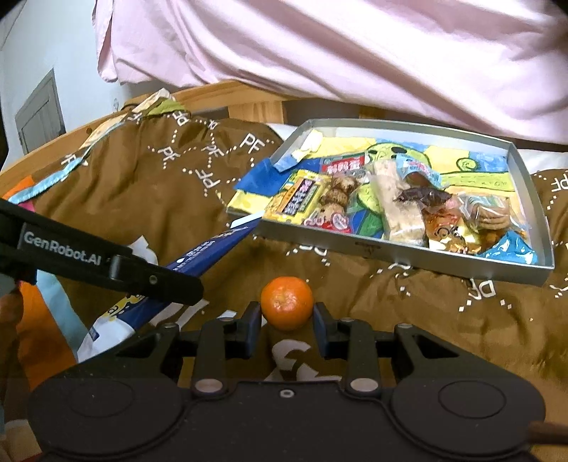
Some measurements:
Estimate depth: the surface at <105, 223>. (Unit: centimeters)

26.0

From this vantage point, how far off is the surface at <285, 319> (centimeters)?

13.6

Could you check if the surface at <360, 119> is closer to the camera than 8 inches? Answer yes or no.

No

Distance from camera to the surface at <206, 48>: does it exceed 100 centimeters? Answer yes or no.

No

